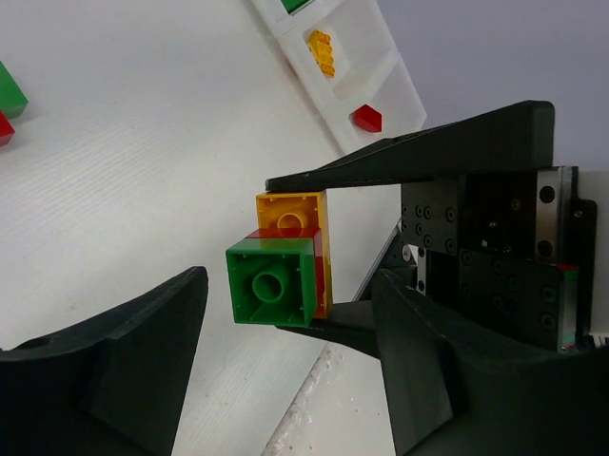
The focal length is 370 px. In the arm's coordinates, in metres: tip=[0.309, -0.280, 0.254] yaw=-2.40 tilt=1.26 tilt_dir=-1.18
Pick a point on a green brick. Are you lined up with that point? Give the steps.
Green brick: pixel (271, 271)
Going straight down, the gripper lands at: (284, 275)
Gap right in the image ≈ -0.005 m
Gap up in the image ≈ 0.002 m
Image right, in the arm's axes = (cos(yaw), sin(yaw)) = (cos(-2.40), sin(-2.40)) = (-0.737, -0.675)
Image up, in the arm's axes = (-sin(yaw), cos(yaw)) = (0.675, -0.737)
Move = gap right · image right + gap up · image up = -0.005 · (-0.737, -0.675) + 0.002 · (0.675, -0.737) = (0.005, 0.002) m
New position = tip + move = (0.309, -0.280) + (0.005, 0.002) = (0.314, -0.278) m
Length of the move = √(0.005² + 0.002²) = 0.005 m
Lined up (within 0.02 m)? 0.005 < 0.02, so yes
